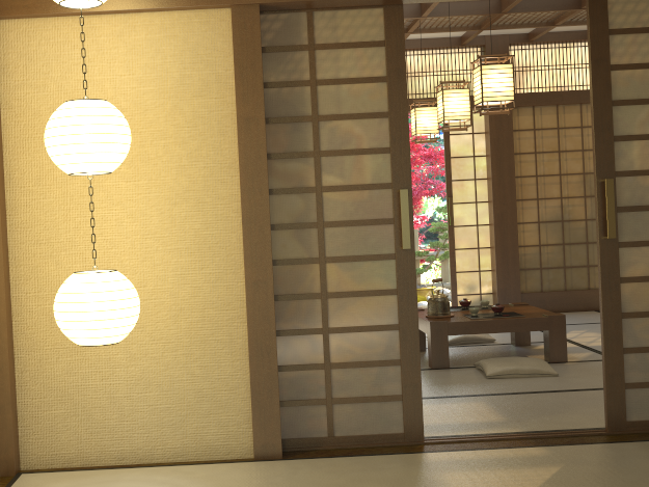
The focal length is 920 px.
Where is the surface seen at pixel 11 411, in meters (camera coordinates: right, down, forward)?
(-1.51, 0.82, 4.36)

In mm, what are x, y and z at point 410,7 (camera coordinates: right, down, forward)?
(768, -2117, 8334)

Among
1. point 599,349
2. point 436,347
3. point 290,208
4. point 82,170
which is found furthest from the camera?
point 599,349

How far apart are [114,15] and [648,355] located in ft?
10.5

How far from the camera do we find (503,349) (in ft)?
25.2

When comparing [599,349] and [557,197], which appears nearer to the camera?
[599,349]

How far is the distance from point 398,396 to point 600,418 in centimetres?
119

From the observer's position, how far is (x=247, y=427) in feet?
15.0

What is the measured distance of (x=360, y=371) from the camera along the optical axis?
4737 mm

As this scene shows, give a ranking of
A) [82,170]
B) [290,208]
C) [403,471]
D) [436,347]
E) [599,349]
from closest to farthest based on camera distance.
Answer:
[82,170], [403,471], [290,208], [436,347], [599,349]

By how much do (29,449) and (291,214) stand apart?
5.75 feet

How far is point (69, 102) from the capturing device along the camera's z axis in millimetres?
3709

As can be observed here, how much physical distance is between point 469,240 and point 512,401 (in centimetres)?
466

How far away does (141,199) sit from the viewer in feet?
14.7

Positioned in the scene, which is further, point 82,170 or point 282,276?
point 282,276

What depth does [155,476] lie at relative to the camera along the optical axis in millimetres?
4266

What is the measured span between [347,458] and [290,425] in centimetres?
39

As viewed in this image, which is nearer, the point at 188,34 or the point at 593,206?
the point at 188,34

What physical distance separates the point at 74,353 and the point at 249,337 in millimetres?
874

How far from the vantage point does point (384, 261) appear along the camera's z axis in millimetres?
4731

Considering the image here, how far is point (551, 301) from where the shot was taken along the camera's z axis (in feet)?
33.2

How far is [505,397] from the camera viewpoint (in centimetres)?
579

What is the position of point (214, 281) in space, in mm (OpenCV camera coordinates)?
(-545, 190, 4529)
